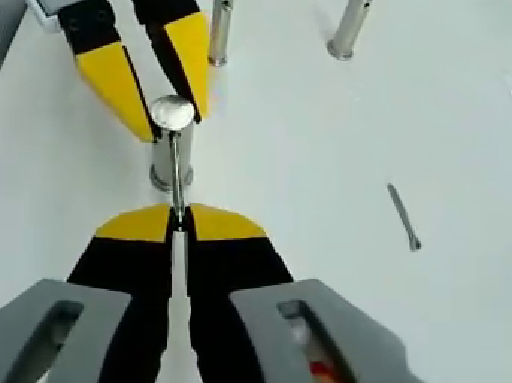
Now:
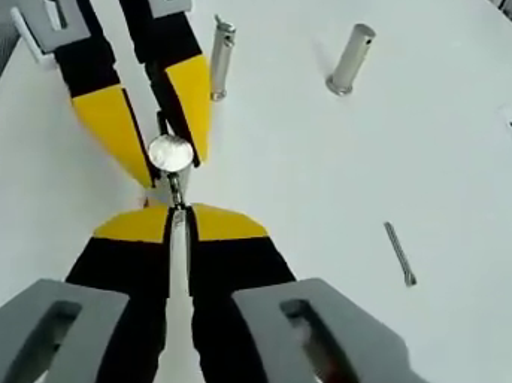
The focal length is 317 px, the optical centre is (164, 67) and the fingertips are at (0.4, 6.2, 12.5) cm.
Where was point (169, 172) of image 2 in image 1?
[170, 131]
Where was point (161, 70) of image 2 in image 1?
[161, 28]
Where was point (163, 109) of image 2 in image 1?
[163, 67]
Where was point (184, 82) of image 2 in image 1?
[183, 41]
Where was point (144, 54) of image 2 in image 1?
[144, 16]
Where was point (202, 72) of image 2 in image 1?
[200, 31]
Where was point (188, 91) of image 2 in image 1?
[187, 49]
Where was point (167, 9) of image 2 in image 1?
out of view
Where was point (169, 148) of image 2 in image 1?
[171, 107]
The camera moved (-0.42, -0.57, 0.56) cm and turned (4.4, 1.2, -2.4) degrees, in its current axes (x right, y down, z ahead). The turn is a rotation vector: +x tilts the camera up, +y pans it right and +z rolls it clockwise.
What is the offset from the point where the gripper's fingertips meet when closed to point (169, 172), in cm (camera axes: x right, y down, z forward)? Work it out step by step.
Same point in image 1: (170, 131)
Lens distortion: too large to triangulate
Depth ≈ 12.6 cm
Right of the camera ≈ 0.2 cm
Down from the camera ≈ 4.4 cm
From the fingertips = (right, down, depth) - fingertips = (0.2, 4.4, 12.6) - (0.4, 6.2, 12.5) = (-0.2, -1.8, 0.1) cm
Between the fingers? maybe
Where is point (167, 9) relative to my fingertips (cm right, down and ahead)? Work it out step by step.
Same point in image 1: out of view, so can't triangulate
Depth ≈ 14.2 cm
Right of the camera = (x - centre x) · depth / focal length = (167 - 164) · 14.2 / 317 = 0.1 cm
Down from the camera = (y - centre y) · depth / focal length = (9 - 67) · 14.2 / 317 = -2.6 cm
From the fingertips = (right, down, depth) - fingertips = (0.1, -2.6, 14.2) - (0.4, 6.2, 12.5) = (-0.3, -8.8, 1.7) cm
Between the fingers? no
